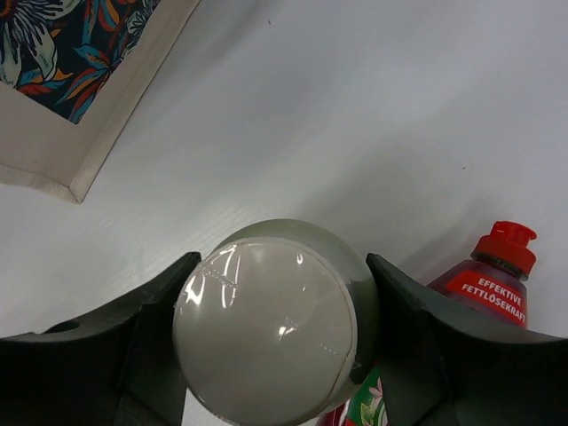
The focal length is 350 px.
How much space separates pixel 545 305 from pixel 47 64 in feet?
1.096

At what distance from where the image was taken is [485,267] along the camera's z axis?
7.41 inches

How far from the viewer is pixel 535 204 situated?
0.741 ft

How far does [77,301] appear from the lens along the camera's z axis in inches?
10.23

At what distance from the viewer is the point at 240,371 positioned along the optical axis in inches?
3.43

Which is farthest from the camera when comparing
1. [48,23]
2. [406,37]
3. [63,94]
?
[406,37]

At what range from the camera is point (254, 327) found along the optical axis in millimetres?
89

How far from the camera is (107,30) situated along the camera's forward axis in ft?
0.747

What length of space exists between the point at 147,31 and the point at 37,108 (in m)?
0.107

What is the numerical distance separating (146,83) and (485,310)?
0.286m

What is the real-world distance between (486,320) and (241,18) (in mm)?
287

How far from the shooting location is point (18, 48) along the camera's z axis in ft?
0.587

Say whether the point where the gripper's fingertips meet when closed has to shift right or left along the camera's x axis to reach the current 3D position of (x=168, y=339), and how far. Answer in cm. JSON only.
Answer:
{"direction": "left", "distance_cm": 3.4}

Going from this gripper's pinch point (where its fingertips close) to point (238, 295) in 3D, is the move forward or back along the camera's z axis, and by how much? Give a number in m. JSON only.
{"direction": "back", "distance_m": 0.057}

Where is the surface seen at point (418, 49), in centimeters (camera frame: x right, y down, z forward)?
(9.7, -12.4, 25.5)

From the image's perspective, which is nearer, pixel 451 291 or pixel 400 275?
pixel 400 275

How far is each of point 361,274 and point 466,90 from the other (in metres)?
0.197

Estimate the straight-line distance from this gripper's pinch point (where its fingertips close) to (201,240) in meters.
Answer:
0.122

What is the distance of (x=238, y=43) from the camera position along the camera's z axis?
0.278 metres

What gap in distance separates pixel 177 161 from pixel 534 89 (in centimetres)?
26.3

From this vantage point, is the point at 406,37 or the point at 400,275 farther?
the point at 406,37

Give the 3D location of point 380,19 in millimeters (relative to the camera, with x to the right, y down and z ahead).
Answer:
(71, -152, 264)

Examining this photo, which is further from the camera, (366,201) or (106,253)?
(106,253)

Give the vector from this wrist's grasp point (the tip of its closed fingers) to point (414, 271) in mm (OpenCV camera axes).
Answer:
(86, 17, 81)

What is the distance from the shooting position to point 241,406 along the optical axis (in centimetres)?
8.7

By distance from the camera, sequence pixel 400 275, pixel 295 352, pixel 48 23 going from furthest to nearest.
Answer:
pixel 48 23, pixel 400 275, pixel 295 352

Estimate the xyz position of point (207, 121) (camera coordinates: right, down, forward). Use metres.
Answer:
(-0.062, -0.075, 0.270)
